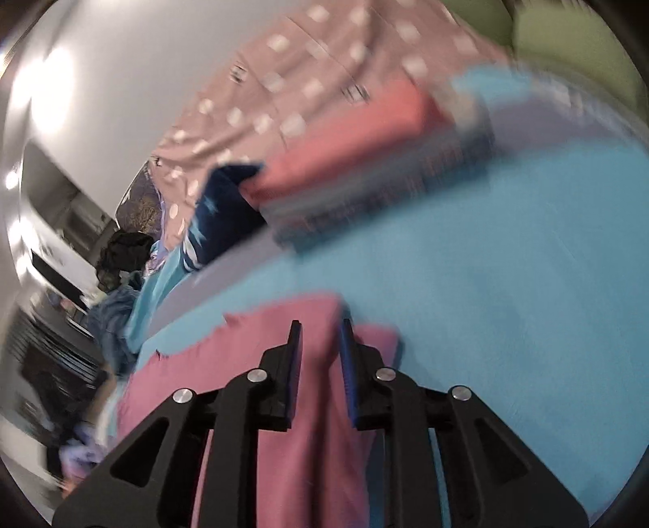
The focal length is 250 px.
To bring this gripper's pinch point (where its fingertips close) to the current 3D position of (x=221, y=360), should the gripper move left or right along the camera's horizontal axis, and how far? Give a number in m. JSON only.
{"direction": "left", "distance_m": 0.087}

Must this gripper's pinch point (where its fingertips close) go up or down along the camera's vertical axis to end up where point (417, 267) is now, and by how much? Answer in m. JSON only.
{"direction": "up", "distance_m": 0.034}

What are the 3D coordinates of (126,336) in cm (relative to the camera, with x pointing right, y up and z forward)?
(-74.2, -27.6, 70.7)

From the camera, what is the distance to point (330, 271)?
190 mm

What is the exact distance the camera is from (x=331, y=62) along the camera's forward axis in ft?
2.034

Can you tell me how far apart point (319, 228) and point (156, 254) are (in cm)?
104.7

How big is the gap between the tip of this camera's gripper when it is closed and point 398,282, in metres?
0.057

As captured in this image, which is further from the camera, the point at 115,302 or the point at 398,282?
the point at 115,302

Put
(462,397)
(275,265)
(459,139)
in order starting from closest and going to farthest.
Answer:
(462,397)
(459,139)
(275,265)

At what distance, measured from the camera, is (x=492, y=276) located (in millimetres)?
116

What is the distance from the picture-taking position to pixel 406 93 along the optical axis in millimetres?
166

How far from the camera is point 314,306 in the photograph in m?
0.167

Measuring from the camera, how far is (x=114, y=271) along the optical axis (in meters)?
0.973

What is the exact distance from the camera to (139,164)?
3.541ft

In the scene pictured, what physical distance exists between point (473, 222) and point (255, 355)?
0.180 metres

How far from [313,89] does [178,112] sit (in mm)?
732

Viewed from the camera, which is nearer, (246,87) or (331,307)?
(331,307)

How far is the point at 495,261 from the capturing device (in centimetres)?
11.9

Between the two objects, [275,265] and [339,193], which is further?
[275,265]

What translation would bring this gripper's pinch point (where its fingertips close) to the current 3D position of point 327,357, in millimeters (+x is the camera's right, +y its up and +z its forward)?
(2, -15, 2)

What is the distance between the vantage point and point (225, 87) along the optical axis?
77.5 cm

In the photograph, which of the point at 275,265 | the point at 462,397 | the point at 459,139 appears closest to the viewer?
the point at 462,397

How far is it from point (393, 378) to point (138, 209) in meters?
1.517

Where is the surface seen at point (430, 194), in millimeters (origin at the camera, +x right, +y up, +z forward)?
(86, 55, 179)

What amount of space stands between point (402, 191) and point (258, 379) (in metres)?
0.174

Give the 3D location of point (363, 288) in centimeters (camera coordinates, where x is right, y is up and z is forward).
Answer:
(2.8, -1.6, 16.4)

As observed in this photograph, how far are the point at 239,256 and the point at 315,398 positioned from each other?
0.231 metres
